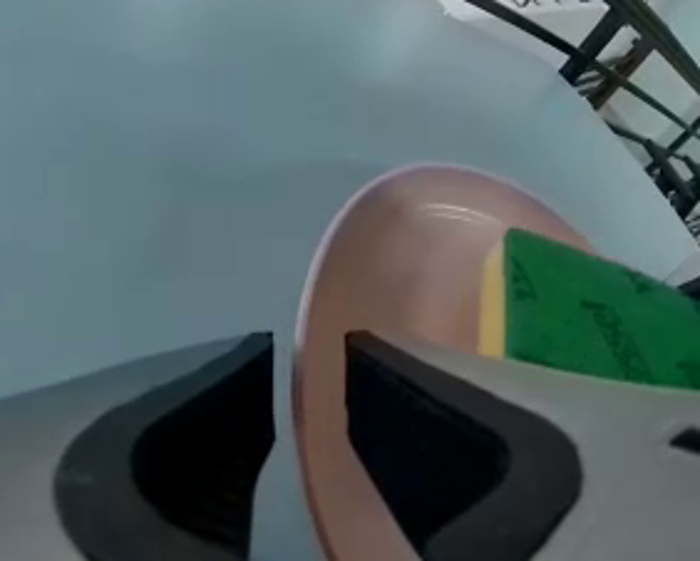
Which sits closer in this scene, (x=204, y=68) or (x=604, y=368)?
(x=604, y=368)

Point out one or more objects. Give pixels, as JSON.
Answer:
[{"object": "yellow sponge underside", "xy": [492, 294]}]

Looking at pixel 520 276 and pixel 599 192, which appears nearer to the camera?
pixel 520 276

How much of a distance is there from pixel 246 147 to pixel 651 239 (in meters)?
0.540

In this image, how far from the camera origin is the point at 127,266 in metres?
0.147

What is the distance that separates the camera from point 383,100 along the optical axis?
302mm

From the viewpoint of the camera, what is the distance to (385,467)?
9.9 centimetres

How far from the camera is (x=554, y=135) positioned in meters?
0.466

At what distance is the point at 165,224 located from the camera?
16.3 centimetres

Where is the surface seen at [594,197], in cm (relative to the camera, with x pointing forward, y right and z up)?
(42.6, 30.6, 8.5)

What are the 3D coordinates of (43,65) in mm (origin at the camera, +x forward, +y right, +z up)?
(152, -181, 113)

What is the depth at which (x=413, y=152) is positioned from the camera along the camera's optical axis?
0.284 metres

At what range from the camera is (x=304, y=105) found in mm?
249

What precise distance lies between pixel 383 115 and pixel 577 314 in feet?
0.708

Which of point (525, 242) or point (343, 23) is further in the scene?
point (343, 23)

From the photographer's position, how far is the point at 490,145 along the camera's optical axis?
0.357m

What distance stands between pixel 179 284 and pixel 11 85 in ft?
0.491

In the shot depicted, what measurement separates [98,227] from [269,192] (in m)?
0.091
